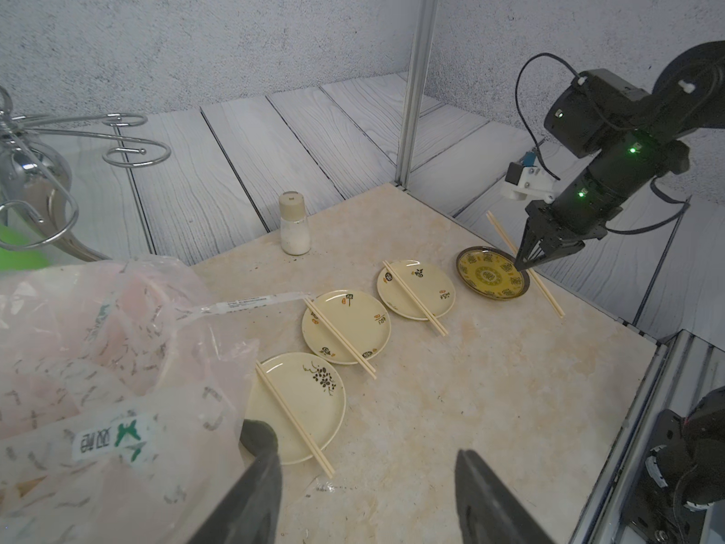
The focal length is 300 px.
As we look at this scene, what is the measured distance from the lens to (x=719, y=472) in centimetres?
32.5

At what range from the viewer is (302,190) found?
721 millimetres

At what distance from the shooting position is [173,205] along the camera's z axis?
54.3cm

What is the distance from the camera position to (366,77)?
69.8 cm

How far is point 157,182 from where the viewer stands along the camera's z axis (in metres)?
0.512

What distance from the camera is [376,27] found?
65.2 centimetres

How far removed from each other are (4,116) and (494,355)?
626mm

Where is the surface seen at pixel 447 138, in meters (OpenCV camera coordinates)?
(0.213, -0.308, 0.776)

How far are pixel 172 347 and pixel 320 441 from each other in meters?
0.253

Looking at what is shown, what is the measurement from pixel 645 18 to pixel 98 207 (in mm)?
873

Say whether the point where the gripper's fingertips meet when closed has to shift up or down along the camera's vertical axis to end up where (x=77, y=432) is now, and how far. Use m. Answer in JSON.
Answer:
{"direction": "down", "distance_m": 0.022}

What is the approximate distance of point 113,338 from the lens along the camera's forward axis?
216 mm

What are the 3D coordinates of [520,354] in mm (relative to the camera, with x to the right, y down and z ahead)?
(268, 131, 511)

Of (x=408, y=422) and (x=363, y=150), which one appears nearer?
(x=408, y=422)

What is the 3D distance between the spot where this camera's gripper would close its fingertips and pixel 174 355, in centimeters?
16.2

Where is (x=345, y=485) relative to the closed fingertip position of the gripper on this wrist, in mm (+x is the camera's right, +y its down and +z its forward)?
(-21, 186, 263)

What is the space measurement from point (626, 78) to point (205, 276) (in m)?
0.796

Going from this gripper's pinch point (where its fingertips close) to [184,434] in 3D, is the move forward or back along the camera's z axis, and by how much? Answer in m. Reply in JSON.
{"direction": "forward", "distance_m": 0.054}

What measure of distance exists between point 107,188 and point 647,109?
0.679 m

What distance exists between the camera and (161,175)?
20.12 inches

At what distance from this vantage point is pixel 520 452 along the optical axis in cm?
40.1

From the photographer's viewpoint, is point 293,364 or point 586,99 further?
point 293,364

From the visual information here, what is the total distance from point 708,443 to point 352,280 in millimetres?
509

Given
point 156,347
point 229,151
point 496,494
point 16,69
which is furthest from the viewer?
point 229,151

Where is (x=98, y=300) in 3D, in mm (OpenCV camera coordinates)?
(-208, 22, 236)

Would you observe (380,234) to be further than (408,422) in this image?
Yes

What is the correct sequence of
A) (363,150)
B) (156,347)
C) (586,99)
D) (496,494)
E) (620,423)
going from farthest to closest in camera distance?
(363,150)
(620,423)
(586,99)
(156,347)
(496,494)
